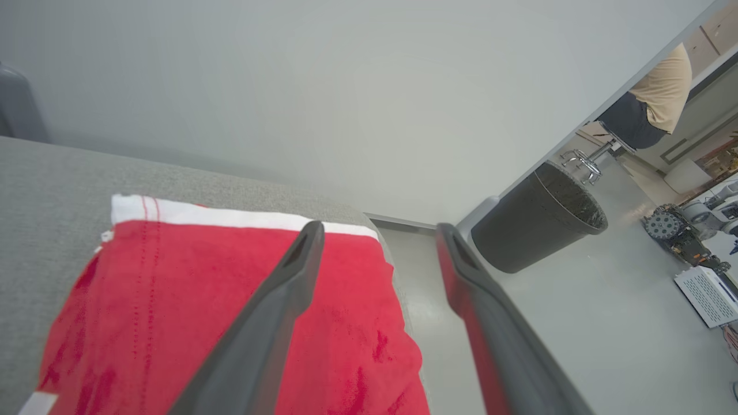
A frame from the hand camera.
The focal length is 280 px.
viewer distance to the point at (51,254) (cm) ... 16
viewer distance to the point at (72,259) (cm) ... 16
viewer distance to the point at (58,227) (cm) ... 17
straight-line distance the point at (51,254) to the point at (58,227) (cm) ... 2
